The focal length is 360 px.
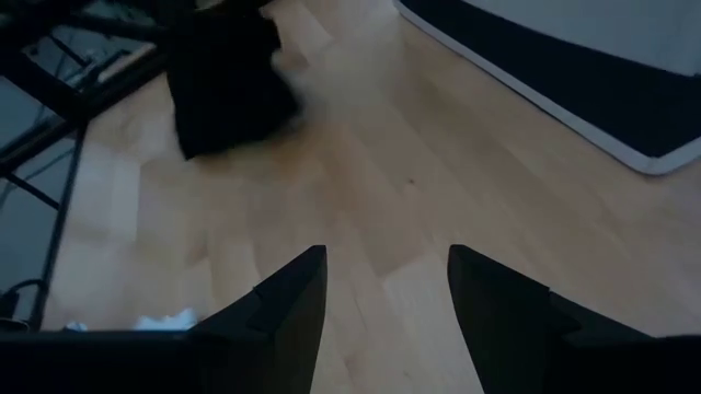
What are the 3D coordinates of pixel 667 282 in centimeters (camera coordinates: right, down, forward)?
(16.3, 4.4, 18.3)

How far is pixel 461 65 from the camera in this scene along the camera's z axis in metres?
0.337

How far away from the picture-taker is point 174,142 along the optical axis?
0.469m

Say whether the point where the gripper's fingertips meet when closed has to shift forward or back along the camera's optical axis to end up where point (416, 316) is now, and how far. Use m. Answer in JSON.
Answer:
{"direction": "forward", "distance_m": 0.114}

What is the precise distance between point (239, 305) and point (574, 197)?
9.01 inches

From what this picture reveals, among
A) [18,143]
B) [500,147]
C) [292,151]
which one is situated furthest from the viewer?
[18,143]

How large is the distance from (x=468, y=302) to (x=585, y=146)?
21.1 cm

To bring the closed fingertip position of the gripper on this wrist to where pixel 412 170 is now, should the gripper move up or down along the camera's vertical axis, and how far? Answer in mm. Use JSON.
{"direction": "up", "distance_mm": 42}

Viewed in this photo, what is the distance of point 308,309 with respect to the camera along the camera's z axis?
0.262 ft

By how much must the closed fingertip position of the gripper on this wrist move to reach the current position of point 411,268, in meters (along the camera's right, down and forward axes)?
(0.029, 0.029, 0.134)

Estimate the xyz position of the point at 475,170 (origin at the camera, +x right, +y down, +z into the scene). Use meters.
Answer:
(0.092, -0.022, 0.266)

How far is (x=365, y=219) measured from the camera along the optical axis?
28.1 centimetres

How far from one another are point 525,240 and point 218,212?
0.277 metres

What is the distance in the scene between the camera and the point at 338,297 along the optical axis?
0.827 feet

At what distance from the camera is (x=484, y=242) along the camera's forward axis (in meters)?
0.233

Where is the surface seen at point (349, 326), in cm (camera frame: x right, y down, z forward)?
(-0.2, 8.5, 23.7)

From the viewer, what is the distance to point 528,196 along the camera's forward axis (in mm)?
239

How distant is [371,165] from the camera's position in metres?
0.310

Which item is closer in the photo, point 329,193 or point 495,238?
point 495,238

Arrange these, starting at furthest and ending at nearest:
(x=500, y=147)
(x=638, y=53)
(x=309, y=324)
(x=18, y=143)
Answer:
(x=18, y=143) → (x=500, y=147) → (x=638, y=53) → (x=309, y=324)

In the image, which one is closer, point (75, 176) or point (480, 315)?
point (480, 315)

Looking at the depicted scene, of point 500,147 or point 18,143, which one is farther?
point 18,143

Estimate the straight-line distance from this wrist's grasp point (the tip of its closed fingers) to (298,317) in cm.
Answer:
4.4

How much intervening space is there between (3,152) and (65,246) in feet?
1.193

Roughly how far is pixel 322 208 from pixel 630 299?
0.702 feet

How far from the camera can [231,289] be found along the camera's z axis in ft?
0.964

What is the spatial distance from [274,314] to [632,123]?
0.236m
